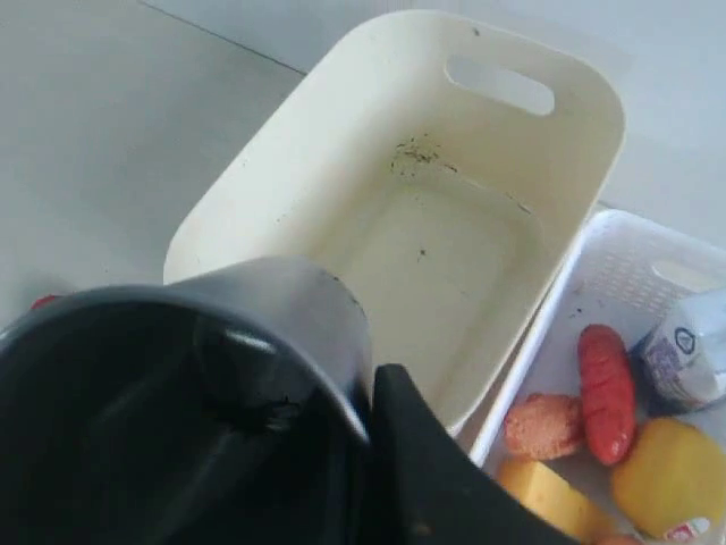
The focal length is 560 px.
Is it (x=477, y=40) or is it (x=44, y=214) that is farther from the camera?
(x=44, y=214)

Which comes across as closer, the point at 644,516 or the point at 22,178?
the point at 644,516

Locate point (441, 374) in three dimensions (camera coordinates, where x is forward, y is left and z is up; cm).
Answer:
(38.5, -5.6, -8.5)

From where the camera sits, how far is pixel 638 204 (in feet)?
1.364

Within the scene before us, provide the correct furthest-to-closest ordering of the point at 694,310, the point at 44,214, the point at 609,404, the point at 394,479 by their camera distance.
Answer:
1. the point at 44,214
2. the point at 609,404
3. the point at 694,310
4. the point at 394,479

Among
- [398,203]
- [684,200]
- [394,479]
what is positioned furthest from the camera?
[398,203]

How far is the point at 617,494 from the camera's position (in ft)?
1.020

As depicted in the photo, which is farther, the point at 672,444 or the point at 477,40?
the point at 477,40

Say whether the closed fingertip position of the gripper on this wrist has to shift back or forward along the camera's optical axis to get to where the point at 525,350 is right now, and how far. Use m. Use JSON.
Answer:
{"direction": "forward", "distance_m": 0.183}

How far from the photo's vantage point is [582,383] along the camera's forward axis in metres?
0.338

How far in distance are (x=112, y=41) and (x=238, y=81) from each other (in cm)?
16.3

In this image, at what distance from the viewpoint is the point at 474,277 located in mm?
415

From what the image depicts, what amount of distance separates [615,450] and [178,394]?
0.254 metres

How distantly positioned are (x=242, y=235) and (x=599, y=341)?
0.231 meters

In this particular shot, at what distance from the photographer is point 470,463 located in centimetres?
8.0

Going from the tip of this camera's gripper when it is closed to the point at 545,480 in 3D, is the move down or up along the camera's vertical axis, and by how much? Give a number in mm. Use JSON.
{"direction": "down", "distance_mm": 95}

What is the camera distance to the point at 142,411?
14.3 cm

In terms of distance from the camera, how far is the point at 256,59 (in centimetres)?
55.7

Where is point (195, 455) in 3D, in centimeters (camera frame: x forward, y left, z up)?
(14.9, 4.4, -5.4)

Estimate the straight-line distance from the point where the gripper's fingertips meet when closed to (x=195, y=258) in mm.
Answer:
208

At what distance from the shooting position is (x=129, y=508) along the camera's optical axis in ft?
0.424

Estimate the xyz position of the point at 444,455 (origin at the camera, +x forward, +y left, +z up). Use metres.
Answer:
(0.081, -0.012, -0.030)

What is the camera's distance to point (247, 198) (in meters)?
0.332

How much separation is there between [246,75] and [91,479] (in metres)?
0.480

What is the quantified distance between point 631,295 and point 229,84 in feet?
1.311

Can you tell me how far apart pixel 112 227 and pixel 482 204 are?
31.3 centimetres

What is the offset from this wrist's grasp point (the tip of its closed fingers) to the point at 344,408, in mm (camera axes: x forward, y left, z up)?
(-26, 2, 5)
